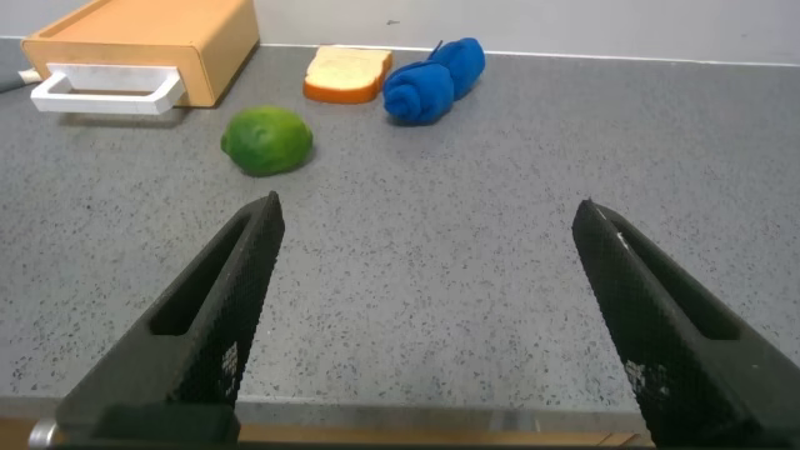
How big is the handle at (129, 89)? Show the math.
True span ≈ 15.3 cm
Opposite edges: (38, 87), (184, 91)
Span in pixels = √((184 - 38)² + (91 - 87)²) = 146 px
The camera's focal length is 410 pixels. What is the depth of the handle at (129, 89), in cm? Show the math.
Depth = focal length · true span / span in pixels = 410 · 15.3 / 146 = 43.0 cm
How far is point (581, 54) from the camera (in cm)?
63.7
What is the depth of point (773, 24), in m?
0.596
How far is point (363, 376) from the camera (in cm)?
26.4
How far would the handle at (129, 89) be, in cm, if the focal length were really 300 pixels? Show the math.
Depth = focal length · true span / span in pixels = 300 · 15.3 / 146 = 31.4 cm
